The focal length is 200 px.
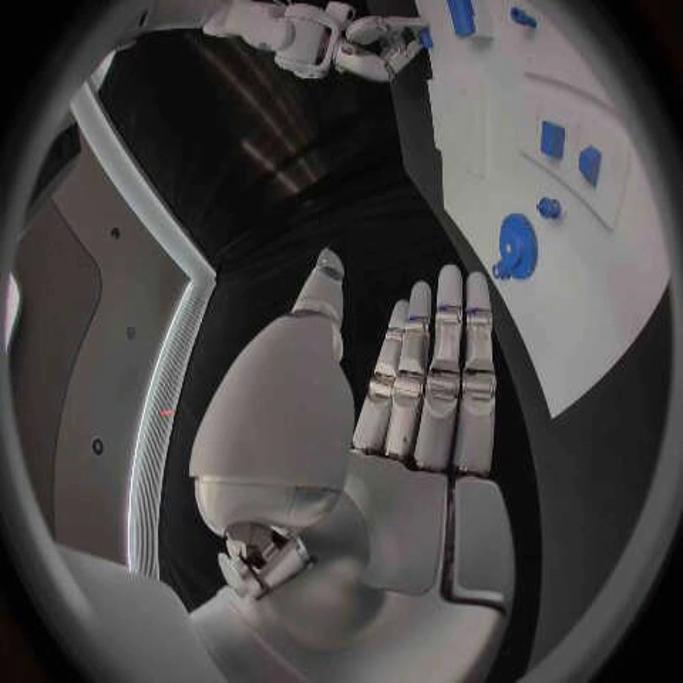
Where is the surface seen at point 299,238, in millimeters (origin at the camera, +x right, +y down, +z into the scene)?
(-322, -612, 1326)

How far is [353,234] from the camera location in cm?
113.8

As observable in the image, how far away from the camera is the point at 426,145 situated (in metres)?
0.319

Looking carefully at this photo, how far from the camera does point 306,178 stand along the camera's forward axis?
1101 millimetres

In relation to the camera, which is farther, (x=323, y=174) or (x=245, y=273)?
(x=245, y=273)

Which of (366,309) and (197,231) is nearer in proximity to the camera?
(366,309)

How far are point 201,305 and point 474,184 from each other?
1900 mm

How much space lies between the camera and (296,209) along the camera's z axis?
1.263 metres

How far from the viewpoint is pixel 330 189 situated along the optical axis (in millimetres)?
1159

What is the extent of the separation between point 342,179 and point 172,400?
1757 millimetres

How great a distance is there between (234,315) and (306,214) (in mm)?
796

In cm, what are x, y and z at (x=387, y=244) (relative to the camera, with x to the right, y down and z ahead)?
(25.2, -44.0, 101.2)

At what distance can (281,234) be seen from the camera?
1.405 m

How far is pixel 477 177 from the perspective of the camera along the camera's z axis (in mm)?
187

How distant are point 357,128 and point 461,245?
100.1 cm

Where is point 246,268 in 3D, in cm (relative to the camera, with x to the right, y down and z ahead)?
(-80.6, -49.2, 145.2)

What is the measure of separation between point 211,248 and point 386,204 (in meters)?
1.541

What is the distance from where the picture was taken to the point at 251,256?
1500 mm

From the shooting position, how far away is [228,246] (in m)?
1.460

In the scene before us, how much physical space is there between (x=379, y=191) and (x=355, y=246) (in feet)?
1.364

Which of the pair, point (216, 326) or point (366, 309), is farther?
point (216, 326)
